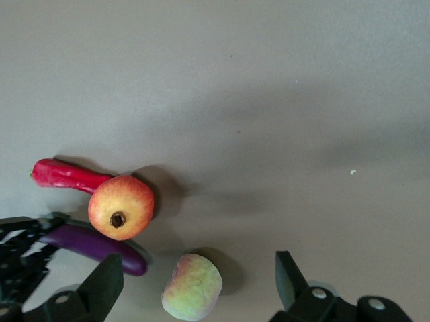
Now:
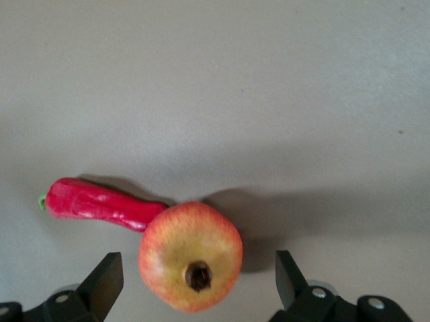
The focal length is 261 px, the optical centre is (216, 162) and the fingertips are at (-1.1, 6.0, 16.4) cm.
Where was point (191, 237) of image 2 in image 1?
[113, 198]
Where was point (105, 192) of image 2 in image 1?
[71, 169]
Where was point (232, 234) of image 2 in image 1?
[142, 195]
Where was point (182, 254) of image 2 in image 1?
[108, 208]
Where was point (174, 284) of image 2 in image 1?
[105, 225]
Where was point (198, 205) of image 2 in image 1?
[122, 179]
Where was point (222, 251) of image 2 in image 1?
[133, 205]
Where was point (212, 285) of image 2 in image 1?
[127, 224]
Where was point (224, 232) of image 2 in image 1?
[136, 195]
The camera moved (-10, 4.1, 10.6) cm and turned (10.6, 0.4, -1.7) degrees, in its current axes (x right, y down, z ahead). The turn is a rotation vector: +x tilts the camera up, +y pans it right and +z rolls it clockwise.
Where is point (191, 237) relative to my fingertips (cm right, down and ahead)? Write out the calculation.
In image 1: (113, 198)
Lens distortion: small
Corrected for the turn = (113, 198) rotated by (-10.6, -0.4, 1.7) degrees = (105, 246)
Disparity in x = 105 - 191 = -86 px
Pixels from centre = 105 - 216 = -111 px
Depth = (focal length × move right - pixels from centre × move ahead) / disparity = (261 × (-10) - (-111) × 10.6) / (-86) = (-2610 - (-1176.6)) / (-86) = -1433.4 / (-86) = 16.7 cm
Right of the camera = (x - centre x) × depth / focal length = (191 - 216) × 16.7 / 261 = -1.6 cm
Down from the camera = (y - centre y) × depth / focal length = (237 - 162) × 16.7 / 261 = 4.8 cm
Offset = (right, down, depth) - fingertips = (-1.6, 4.8, 16.7) - (-1.1, 6.0, 16.4) = (-0.5, -1.2, 0.3) cm
Between the fingers? maybe
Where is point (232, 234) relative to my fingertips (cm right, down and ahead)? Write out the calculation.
In image 1: (142, 195)
Lens distortion: small
Corrected for the turn = (142, 195) rotated by (-10.6, -0.4, 1.7) degrees = (135, 244)
Disparity in x = 135 - 232 = -97 px
Pixels from centre = 135 - 216 = -81 px
Depth = (focal length × move right - pixels from centre × move ahead) / disparity = (261 × (-10) - (-81) × 10.6) / (-97) = (-2610 - (-858.6)) / (-97) = -1751.4 / (-97) = 18.1 cm
Right of the camera = (x - centre x) × depth / focal length = (232 - 216) × 18.1 / 261 = 1.1 cm
Down from the camera = (y - centre y) × depth / focal length = (234 - 162) × 18.1 / 261 = 5.0 cm
Offset = (right, down, depth) - fingertips = (1.1, 5.0, 18.1) - (-1.1, 6.0, 16.4) = (2.2, -1.0, 1.7) cm
Between the fingers? no
